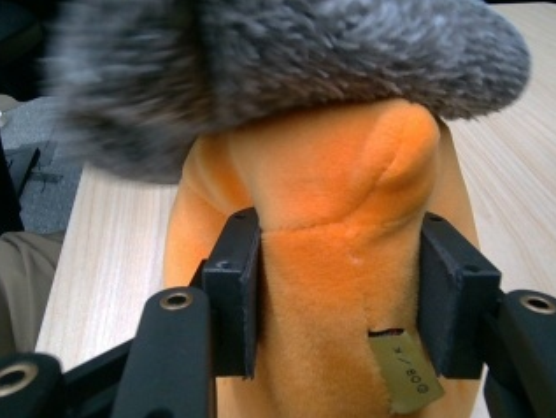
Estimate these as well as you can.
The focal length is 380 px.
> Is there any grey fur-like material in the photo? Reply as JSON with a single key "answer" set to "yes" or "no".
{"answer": "yes"}
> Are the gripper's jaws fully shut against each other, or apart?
Open, with the jaws apart
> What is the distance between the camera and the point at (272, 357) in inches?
3.3 inches.
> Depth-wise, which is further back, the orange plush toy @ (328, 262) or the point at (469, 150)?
The point at (469, 150).
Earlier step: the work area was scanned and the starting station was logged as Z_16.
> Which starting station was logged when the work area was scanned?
The starting station was logged as Z_16.
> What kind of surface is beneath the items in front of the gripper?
They are on a table with a pale wood-grain top.
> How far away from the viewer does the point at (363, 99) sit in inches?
3.1 inches.
